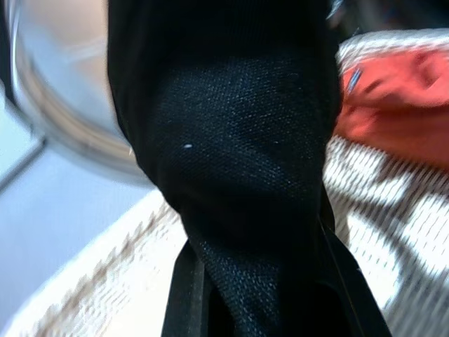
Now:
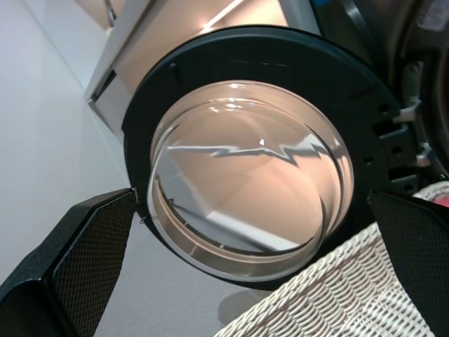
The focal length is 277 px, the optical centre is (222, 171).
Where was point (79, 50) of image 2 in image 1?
out of view
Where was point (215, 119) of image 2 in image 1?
out of view
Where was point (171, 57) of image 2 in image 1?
out of view
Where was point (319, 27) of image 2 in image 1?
out of view
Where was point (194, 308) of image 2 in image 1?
hidden
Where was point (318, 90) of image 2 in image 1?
out of view
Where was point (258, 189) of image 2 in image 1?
hidden
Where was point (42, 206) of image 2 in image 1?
out of view
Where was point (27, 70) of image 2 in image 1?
out of view
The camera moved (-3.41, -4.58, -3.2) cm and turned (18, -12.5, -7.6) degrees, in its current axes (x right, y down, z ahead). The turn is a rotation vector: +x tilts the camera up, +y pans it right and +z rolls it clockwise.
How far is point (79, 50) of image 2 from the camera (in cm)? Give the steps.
Match in image 1: out of view, so can't triangulate
Depth by eye ≈ 143.0 cm
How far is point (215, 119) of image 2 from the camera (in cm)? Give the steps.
Match in image 1: out of view, so can't triangulate
Depth by eye ≈ 33.7 cm
